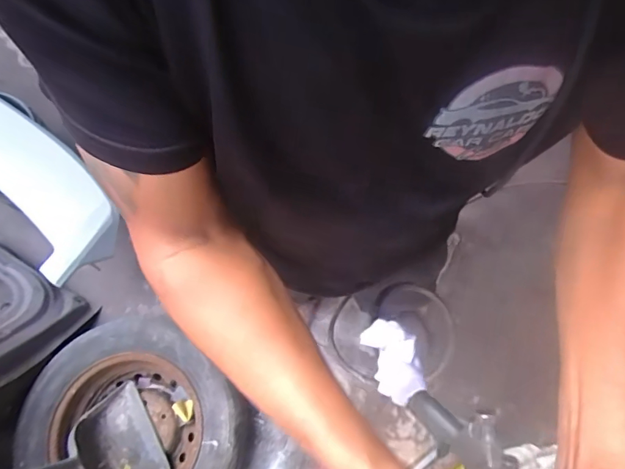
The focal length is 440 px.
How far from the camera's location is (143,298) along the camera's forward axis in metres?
1.389

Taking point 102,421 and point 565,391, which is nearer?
point 565,391

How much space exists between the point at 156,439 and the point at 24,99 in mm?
1080

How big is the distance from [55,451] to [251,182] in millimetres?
1194

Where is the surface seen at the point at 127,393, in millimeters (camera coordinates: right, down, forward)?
(-522, 448, 1248)

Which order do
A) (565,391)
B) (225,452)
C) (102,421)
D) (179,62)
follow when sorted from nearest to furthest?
(179,62) < (565,391) < (225,452) < (102,421)

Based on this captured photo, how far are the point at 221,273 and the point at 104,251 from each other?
3.160 feet

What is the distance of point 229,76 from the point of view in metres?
0.220

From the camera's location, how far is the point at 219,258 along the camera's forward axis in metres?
0.345

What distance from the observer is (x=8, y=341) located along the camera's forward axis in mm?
1125

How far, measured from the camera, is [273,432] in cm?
127.0

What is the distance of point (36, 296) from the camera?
1254 millimetres

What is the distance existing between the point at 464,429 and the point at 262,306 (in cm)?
19.7

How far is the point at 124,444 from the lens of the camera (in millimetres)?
1203

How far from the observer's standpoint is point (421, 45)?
21.3 cm

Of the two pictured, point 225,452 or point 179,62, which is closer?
point 179,62

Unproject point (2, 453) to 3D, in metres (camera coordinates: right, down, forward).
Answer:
(-0.887, 0.626, 1.267)

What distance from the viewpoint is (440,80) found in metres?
0.231

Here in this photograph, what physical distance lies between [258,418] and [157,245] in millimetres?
1067

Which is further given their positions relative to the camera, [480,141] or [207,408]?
[207,408]

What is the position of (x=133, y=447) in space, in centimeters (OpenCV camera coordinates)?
(-48.6, 57.7, 120.1)

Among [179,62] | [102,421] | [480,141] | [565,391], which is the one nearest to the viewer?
[179,62]

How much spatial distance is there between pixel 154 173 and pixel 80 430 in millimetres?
1196
